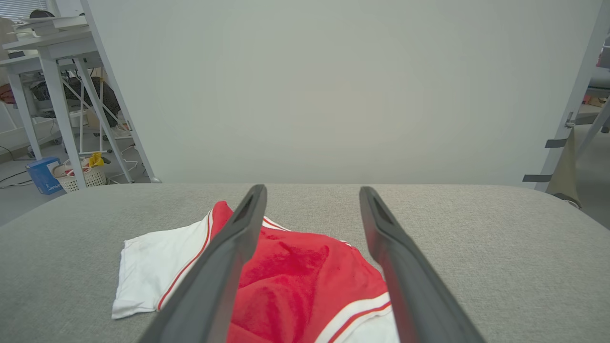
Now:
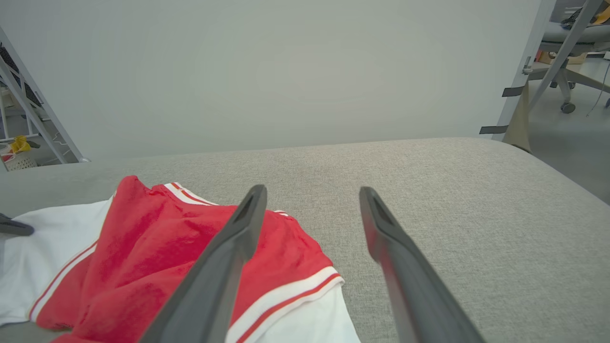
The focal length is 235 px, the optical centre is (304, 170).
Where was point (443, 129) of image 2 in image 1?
[486, 175]
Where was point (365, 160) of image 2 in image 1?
[413, 202]
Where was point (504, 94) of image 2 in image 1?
[547, 145]
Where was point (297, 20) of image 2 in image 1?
[352, 76]
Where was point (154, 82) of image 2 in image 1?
[225, 120]
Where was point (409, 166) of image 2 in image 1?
[455, 210]
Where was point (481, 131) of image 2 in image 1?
[524, 179]
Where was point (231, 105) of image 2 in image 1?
[287, 142]
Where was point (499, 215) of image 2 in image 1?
[539, 262]
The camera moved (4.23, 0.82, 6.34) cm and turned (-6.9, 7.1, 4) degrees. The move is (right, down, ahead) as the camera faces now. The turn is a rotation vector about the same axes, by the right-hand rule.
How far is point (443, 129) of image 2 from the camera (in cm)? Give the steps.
In image 1: (486, 175)
Lens distortion: small
Corrected for the turn = (486, 175) rotated by (6.9, -7.1, -4) degrees = (443, 137)
Disparity in y = 137 - 129 = 8 px, too small to triangulate
Depth by eye ≈ 57.2 cm
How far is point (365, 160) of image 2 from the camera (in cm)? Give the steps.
In image 1: (413, 202)
Lens distortion: small
Corrected for the turn = (413, 202) rotated by (6.9, -7.1, -4) degrees = (380, 166)
Disparity in x = 380 - 365 = 15 px
Pixels from centre = 380 - 304 = 76 px
Depth = (focal length * move right - pixels from centre * move ahead) / disparity = (235 * 4.23 - 76 * 6.34) / 15 = (994.05 - 481.84) / 15 = 512.21 / 15 = 34.1 cm
